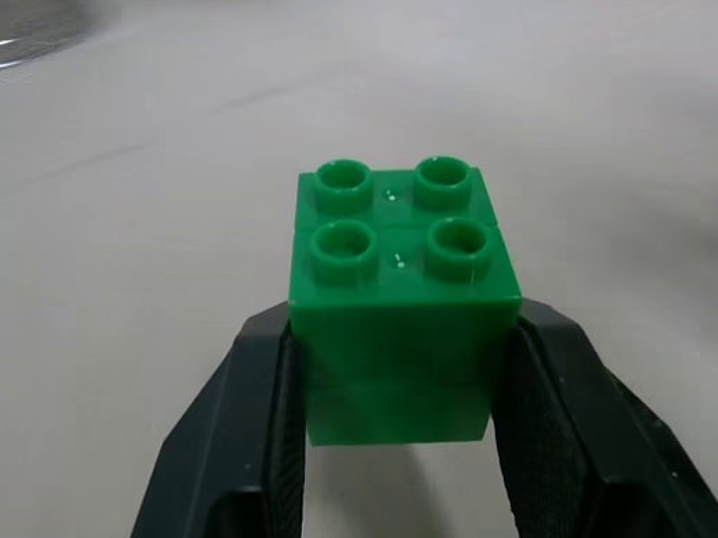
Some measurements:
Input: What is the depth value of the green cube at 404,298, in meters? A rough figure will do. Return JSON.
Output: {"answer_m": 0.08}
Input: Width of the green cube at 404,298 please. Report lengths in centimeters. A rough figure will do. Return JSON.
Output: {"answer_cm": 3}
